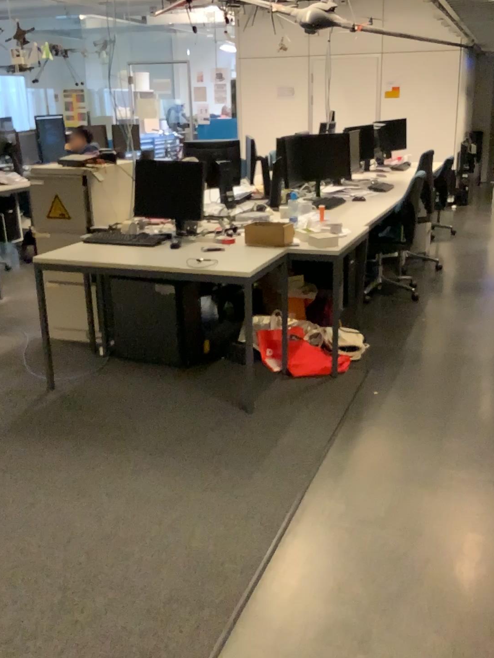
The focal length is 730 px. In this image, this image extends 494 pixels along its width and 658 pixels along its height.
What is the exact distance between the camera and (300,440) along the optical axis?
131 inches

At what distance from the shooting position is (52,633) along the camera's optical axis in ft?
7.07

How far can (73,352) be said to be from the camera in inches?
179

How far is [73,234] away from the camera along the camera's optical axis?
4.45m

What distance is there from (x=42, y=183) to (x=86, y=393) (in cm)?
140

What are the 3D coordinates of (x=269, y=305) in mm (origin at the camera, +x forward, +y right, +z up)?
(4129, 129, 135)

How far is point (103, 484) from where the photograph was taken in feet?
9.78

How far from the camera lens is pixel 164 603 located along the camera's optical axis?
2.27 meters

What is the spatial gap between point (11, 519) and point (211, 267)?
60.8 inches

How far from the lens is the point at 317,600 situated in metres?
2.27

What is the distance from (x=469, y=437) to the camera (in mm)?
3299

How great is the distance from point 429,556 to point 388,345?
2.21 metres

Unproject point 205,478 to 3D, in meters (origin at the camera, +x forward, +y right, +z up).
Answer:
(3.02, -0.17, -0.62)

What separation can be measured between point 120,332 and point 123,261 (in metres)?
0.74

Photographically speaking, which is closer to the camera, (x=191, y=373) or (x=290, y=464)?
(x=290, y=464)

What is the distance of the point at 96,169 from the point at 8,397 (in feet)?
5.08

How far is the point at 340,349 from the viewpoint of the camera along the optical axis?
4.16 m

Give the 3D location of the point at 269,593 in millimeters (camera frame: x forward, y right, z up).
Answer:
(2309, 72, -834)

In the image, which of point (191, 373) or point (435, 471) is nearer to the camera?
point (435, 471)

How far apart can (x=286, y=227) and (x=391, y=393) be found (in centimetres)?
113
